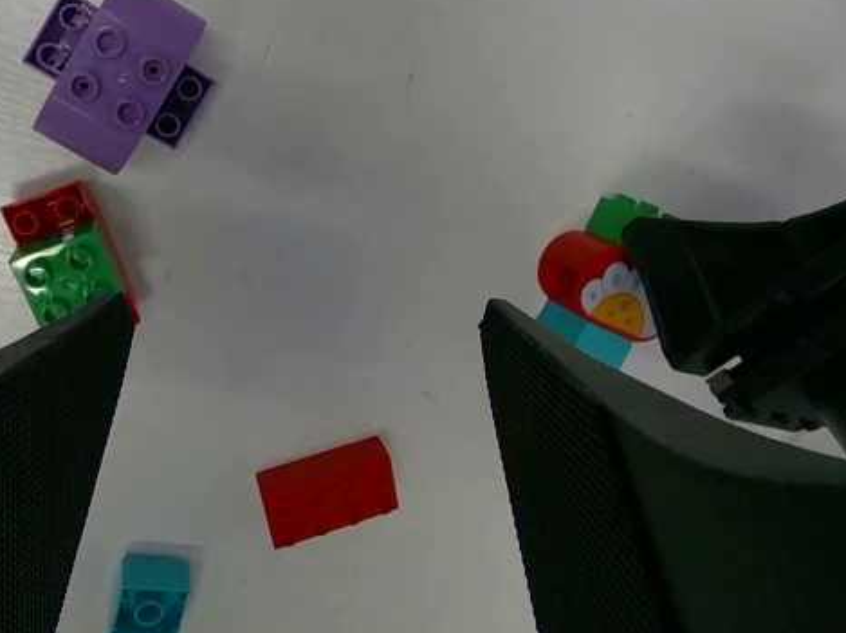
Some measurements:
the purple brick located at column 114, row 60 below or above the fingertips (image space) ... Above
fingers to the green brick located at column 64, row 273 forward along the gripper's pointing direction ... 6.8 centimetres
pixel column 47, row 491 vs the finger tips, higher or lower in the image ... Lower
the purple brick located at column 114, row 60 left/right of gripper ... Left
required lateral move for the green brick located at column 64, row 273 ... Left
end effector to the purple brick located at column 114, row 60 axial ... 10.2 centimetres
